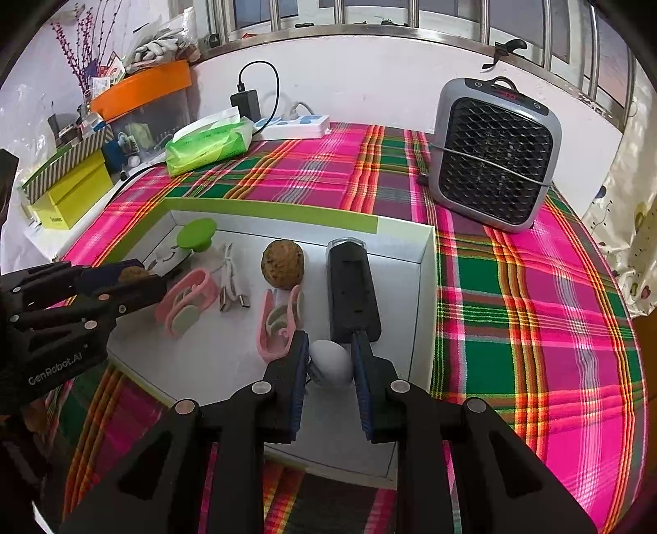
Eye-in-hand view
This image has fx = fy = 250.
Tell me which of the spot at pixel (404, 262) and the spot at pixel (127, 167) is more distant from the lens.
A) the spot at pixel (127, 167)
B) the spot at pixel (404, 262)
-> A)
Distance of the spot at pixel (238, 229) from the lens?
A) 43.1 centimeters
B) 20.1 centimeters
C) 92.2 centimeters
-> B)
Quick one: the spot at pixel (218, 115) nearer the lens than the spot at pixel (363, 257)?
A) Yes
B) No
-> B)
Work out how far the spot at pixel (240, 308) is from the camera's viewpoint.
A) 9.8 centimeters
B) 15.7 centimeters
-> B)
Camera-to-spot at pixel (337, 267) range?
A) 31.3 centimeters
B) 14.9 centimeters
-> B)
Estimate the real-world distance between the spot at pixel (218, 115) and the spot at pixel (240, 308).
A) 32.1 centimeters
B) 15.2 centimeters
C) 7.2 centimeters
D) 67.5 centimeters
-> A)
